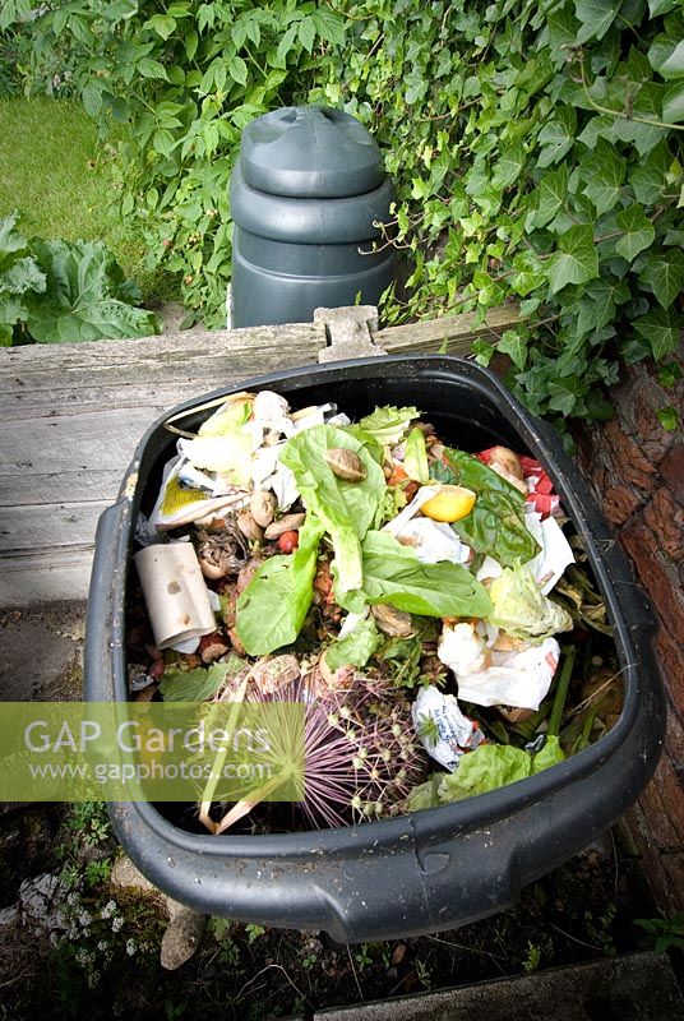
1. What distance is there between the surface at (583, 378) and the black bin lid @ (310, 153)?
1.33 m
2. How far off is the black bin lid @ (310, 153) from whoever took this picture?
3.13 m
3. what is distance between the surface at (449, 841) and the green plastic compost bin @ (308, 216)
2.35 m
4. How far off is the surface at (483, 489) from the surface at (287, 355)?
0.96 m
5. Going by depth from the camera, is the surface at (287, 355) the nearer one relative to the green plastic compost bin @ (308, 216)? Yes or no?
yes
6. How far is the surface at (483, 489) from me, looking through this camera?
2.06 m
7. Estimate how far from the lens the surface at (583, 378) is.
2.50 m
